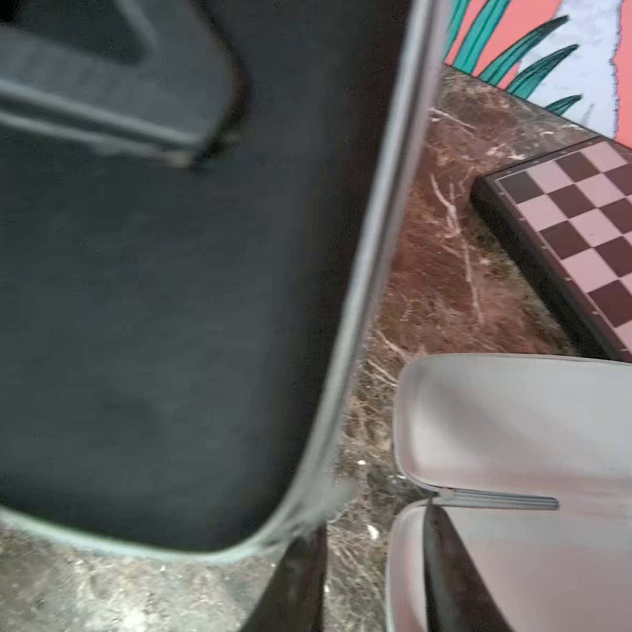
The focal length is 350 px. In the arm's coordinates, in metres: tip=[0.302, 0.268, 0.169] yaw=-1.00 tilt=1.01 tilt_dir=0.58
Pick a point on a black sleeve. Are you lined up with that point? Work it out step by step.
Black sleeve: pixel (131, 328)
Where the gripper would land, going straight down: (371, 545)
Error right in the picture ≈ -0.037 m
Error up in the picture ≈ 0.022 m
Picture right, in the arm's axes = (cos(yaw), sin(yaw)) = (cos(-1.00), sin(-1.00)) = (0.540, -0.841)
Picture up, in the arm's axes = (-sin(yaw), cos(yaw)) = (0.841, 0.540)
Move = error right * picture right + error up * picture up = -0.037 * (0.540, -0.841) + 0.022 * (0.841, 0.540) = (-0.001, 0.043) m
New position = tip + move = (0.302, 0.268) + (-0.001, 0.043) = (0.301, 0.311) m
Length of the move = sqrt((-0.001)^2 + 0.043^2) = 0.043 m
Lined up (within 0.02 m)? 0.043 >= 0.02, so no
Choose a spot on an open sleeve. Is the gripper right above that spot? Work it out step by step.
Open sleeve: pixel (536, 421)
Where the gripper would land, going straight down: (371, 545)
Error right in the picture ≈ 0.105 m
Error up in the picture ≈ 0.066 m
Picture right, in the arm's axes = (cos(yaw), sin(yaw)) = (cos(-1.00), sin(-1.00)) = (0.540, -0.841)
Picture up, in the arm's axes = (-sin(yaw), cos(yaw)) = (0.841, 0.540)
Move = error right * picture right + error up * picture up = 0.105 * (0.540, -0.841) + 0.066 * (0.841, 0.540) = (0.112, -0.053) m
New position = tip + move = (0.302, 0.268) + (0.112, -0.053) = (0.414, 0.215) m
Length of the move = sqrt(0.112^2 + (-0.053)^2) = 0.124 m
Lined up (within 0.02 m)? 0.124 >= 0.02, so no
